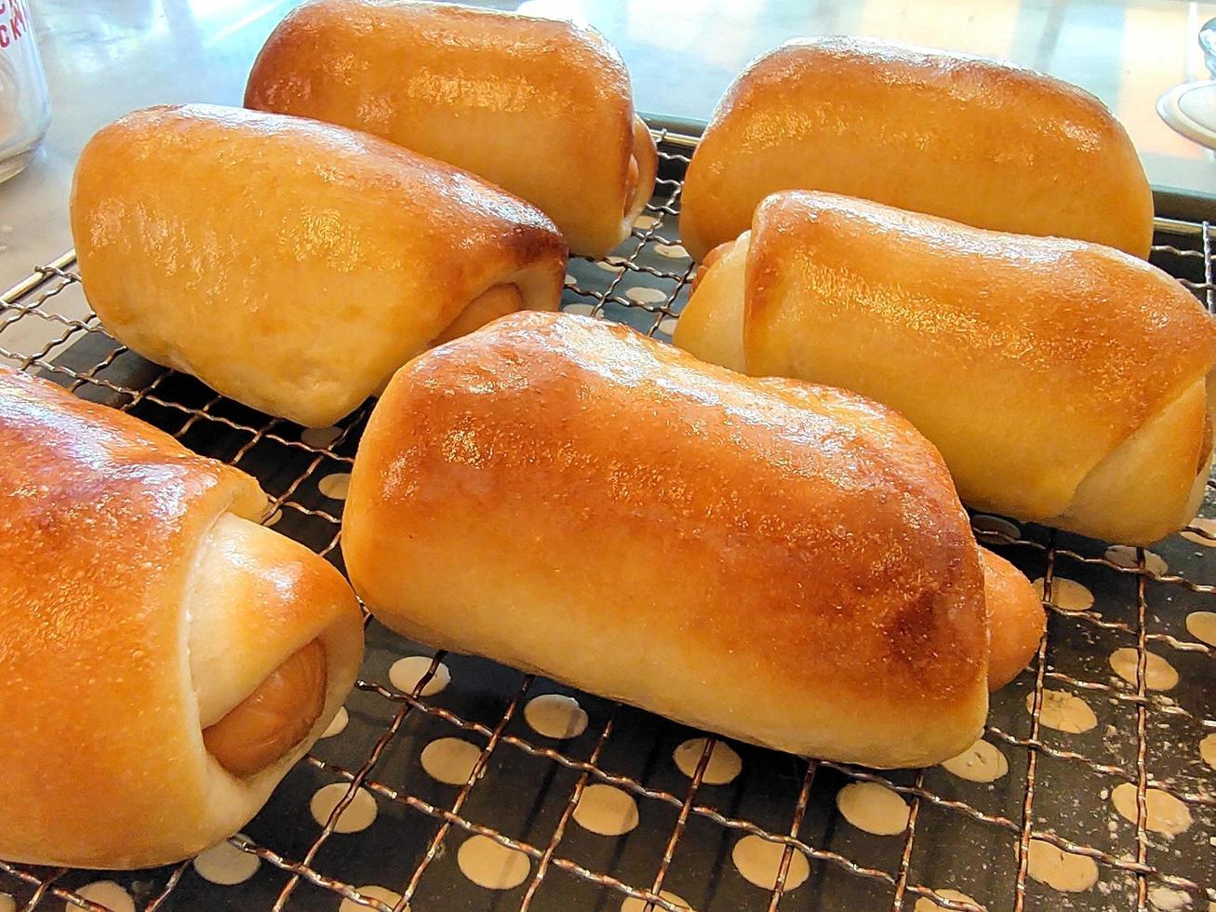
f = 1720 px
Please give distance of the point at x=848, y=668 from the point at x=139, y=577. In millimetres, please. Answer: 109 millimetres
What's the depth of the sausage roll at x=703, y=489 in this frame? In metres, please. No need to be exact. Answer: 0.27 metres
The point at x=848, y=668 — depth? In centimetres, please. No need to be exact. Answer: 27 centimetres
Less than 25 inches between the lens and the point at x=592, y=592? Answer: Yes
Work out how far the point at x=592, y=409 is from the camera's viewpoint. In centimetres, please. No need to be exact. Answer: 28 centimetres
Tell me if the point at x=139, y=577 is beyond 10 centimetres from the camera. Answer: Yes
